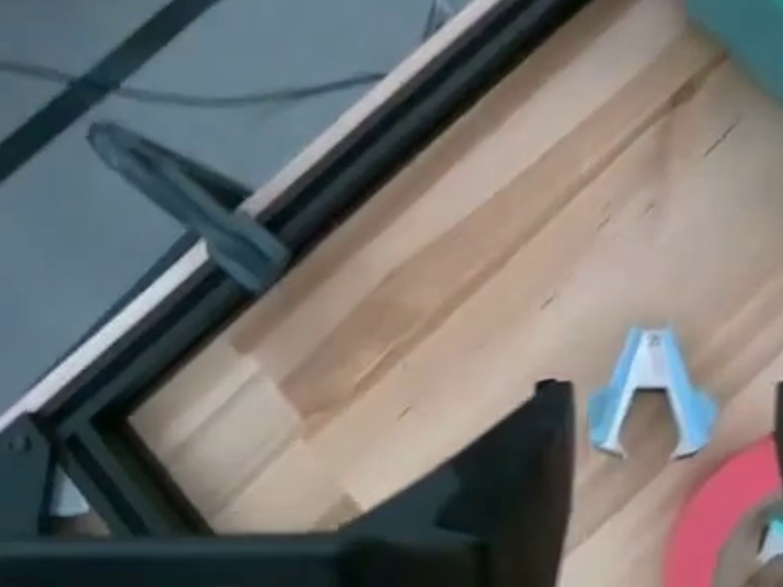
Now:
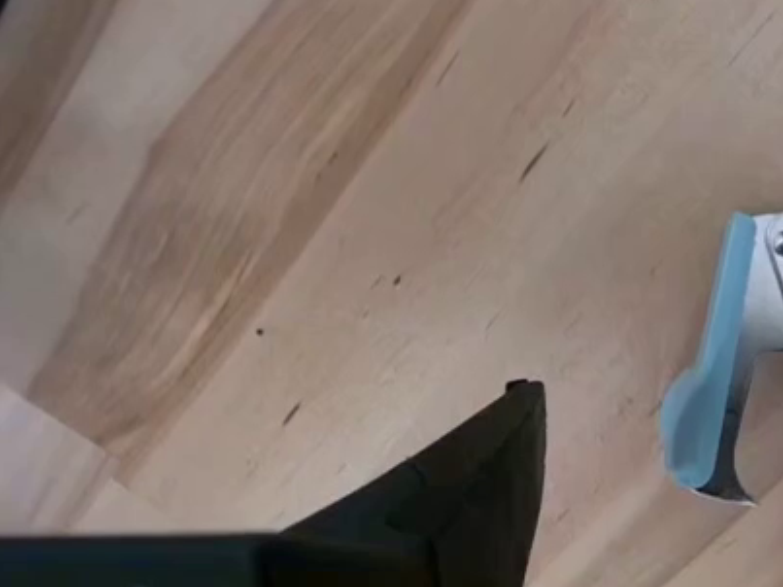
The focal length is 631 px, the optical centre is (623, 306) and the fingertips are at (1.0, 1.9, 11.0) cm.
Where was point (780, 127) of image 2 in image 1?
[658, 296]
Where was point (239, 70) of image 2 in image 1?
[434, 250]
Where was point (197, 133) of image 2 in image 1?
[408, 272]
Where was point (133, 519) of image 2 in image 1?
[301, 465]
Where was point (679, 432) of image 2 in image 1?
[595, 416]
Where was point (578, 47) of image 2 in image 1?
[573, 259]
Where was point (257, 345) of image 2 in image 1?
[401, 372]
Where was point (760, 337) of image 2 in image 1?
[638, 381]
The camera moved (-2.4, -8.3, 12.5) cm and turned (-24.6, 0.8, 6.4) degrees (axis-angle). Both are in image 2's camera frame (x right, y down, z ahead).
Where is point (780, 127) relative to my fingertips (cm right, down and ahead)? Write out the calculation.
In image 1: (658, 296)
Lens distortion: small
Without the rotation = (658, 296) rotated by (24.6, -0.8, -6.4) degrees = (634, 2)
Parallax in x = 634 − 780 = -146 px
Pixels from centre = 634 − 623 = 11 px
Depth = (focal length × move right − pixels from centre × move ahead) / parallax = (631 × (-2.4) − 11 × 12.5) / (-146) = (-1514.4 − 137.5) / (-146) = -1651.9 / (-146) = 11.3 cm
Right of the camera = (x − centre x) × depth / focal length = (780 − 623) × 11.3 / 631 = 2.8 cm
Down from the camera = (y − centre y) × depth / focal length = (127 − 306) × 11.3 / 631 = -3.2 cm
From the fingertips = (right, down, depth) − fingertips = (2.8, -3.2, 11.3) − (1.0, 1.9, 11.0) = (1.8, -5.1, 0.3) cm
Between the fingers? no
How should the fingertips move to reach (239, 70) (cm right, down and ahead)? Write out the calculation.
In image 1: (434, 250)
Lens distortion: small
Without the rotation = (434, 250) rotated by (24.6, -0.8, -6.4) degrees = (375, -27)
Parallax in x = 375 − 239 = 136 px
Pixels from centre = 375 − 623 = -248 px
Depth = (focal length × move right − pixels from centre × move ahead) / parallax = (631 × (-2.4) − (-248) × 12.5) / 136 = (-1514.4 − (-3100)) / 136 = 1585.6 / 136 = 11.7 cm
Right of the camera = (x − centre x) × depth / focal length = (239 − 623) × 11.7 / 631 = -7.1 cm
Down from the camera = (y − centre y) × depth / focal length = (70 − 306) × 11.7 / 631 = -4.4 cm
From the fingertips = (right, down, depth) − fingertips = (-7.1, -4.4, 11.7) − (1.0, 1.9, 11.0) = (-8.1, -6.3, 0.7) cm
Between the fingers? no
